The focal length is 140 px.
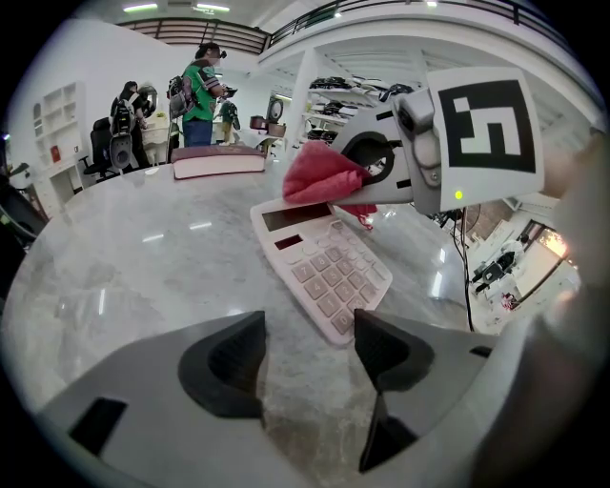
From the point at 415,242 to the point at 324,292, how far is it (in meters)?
0.291

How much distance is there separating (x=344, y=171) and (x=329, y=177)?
1.8 cm

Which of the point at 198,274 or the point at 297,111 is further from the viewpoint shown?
the point at 297,111

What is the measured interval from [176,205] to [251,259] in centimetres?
16.5

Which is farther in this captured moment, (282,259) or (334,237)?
(334,237)

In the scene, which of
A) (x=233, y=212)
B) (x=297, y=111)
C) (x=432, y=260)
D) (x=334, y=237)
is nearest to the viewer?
(x=334, y=237)

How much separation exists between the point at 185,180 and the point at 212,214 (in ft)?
0.535

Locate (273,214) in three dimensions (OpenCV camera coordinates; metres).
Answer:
(-0.036, -0.029, 0.144)

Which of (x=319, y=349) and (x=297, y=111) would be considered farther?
(x=297, y=111)

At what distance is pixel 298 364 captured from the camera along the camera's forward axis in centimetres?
8.7

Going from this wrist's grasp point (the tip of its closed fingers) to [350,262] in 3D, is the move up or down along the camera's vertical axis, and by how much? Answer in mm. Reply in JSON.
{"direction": "up", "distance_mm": 32}

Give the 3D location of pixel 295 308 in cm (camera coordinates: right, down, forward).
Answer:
(-1.1, 5.8, 12.0)

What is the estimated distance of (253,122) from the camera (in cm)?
141.1

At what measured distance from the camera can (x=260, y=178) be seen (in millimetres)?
319

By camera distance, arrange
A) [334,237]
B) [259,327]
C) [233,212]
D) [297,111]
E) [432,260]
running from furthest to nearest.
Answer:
[297,111], [432,260], [233,212], [334,237], [259,327]

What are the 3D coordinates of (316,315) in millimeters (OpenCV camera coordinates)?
(7, 57, 104)

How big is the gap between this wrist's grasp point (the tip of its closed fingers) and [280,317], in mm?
32

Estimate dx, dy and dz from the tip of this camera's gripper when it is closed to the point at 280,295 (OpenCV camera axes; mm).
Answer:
(-33, -5, 15)

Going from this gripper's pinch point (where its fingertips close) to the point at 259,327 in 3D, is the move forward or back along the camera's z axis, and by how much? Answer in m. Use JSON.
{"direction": "back", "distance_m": 0.029}

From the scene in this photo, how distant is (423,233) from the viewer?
35.2 centimetres

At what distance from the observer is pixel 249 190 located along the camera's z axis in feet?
0.851

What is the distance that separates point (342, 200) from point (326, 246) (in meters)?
0.055

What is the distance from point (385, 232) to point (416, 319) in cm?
18.4

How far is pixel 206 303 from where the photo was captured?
0.099m

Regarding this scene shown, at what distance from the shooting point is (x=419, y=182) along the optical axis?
96mm

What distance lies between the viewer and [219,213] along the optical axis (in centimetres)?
18.7

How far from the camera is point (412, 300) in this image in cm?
15.9
